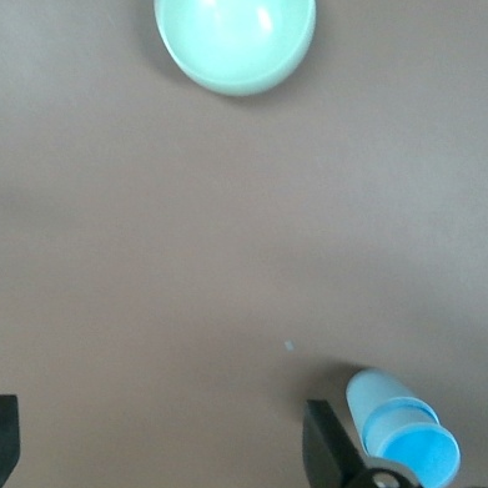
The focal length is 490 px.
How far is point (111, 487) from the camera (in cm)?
57.2
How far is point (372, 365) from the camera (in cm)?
53.9
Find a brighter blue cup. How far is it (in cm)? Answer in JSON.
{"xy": [397, 424], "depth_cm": 43.2}
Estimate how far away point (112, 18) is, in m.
0.47
